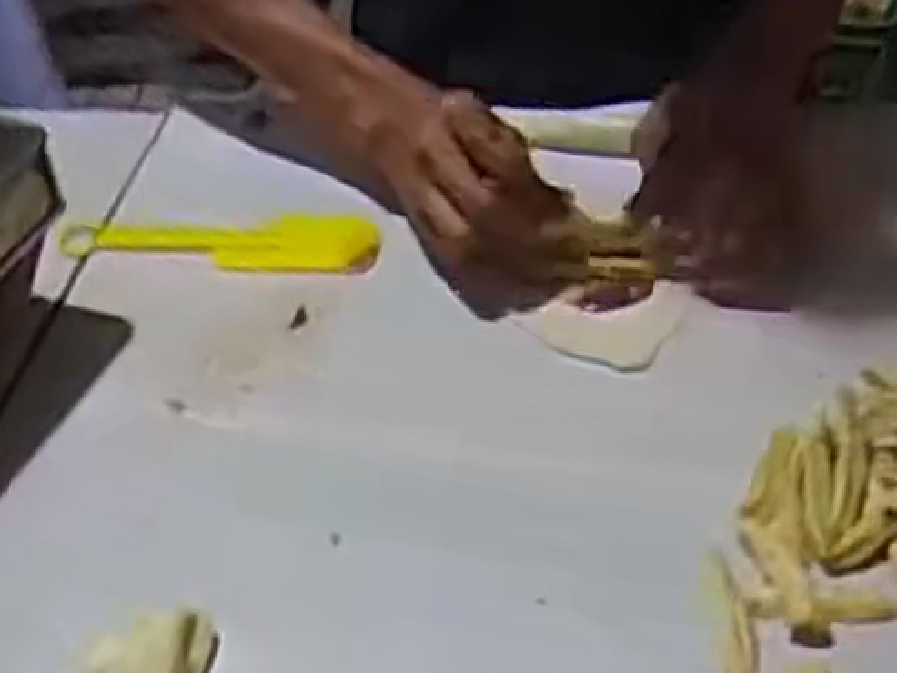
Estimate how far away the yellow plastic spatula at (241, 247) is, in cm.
79.6
